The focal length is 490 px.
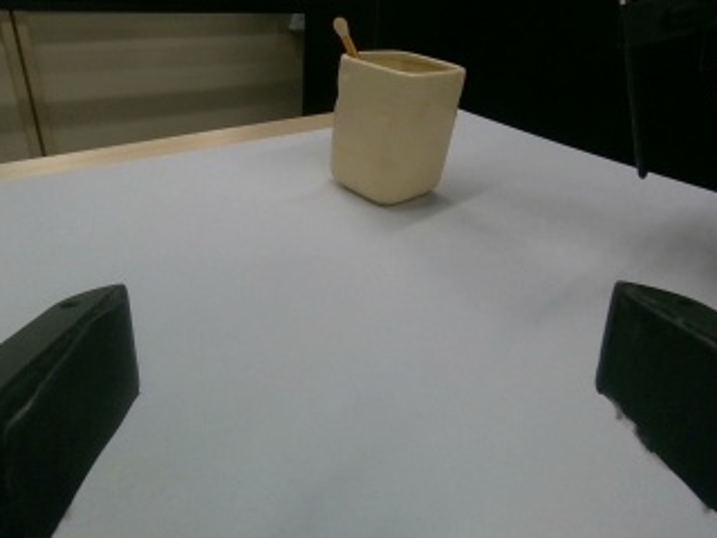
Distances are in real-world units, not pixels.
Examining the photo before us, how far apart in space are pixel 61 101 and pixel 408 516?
1.544 metres

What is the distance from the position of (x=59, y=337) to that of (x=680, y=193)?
2.012 feet

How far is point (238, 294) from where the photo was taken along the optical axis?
0.291 metres

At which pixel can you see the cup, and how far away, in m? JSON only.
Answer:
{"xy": [395, 126], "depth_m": 0.378}

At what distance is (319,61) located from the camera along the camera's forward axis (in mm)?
1452

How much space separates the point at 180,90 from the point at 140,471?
162.3cm

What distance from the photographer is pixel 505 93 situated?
1217 mm

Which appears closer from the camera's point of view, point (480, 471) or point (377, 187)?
point (480, 471)

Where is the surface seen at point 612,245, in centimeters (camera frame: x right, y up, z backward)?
(20.7, 1.9, -41.6)

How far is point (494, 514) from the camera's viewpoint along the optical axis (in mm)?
196

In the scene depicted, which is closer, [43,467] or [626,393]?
[43,467]

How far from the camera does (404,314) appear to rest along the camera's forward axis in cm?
29.7

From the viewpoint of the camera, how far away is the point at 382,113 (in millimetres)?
376

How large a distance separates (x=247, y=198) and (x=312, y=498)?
27.0 cm

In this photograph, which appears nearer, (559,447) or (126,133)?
(559,447)

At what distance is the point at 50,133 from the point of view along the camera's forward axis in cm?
133.7

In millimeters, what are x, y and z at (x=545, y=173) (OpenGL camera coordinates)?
(201, 103, -543)

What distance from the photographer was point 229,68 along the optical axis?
1668mm
